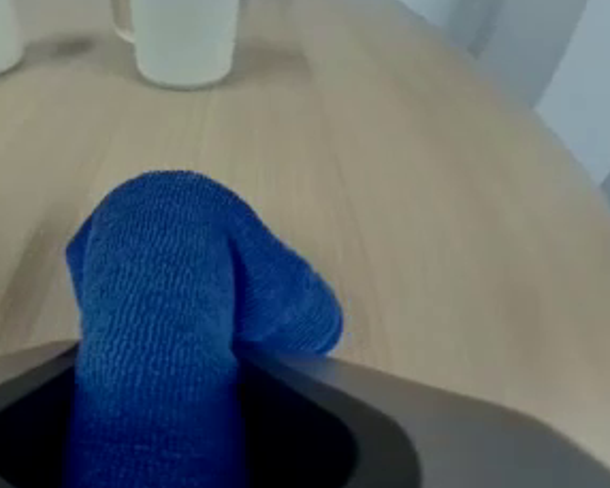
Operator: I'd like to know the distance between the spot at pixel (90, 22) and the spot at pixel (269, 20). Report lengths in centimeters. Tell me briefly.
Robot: Somewhere around 24.4 centimetres.
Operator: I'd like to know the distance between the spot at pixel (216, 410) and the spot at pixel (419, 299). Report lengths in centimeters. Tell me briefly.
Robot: Somewhere around 11.8 centimetres.
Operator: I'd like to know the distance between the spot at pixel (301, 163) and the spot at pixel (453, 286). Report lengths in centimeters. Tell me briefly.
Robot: Somewhere around 11.1 centimetres.
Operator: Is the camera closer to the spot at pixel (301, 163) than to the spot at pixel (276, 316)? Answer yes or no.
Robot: no
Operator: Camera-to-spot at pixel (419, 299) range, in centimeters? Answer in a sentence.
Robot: It's 16.9 centimetres away.
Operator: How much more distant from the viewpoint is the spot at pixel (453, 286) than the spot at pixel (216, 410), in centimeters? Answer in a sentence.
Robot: It's 9.9 centimetres deeper.
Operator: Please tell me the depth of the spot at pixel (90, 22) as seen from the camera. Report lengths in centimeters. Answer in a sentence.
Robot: It's roughly 28.7 centimetres from the lens.
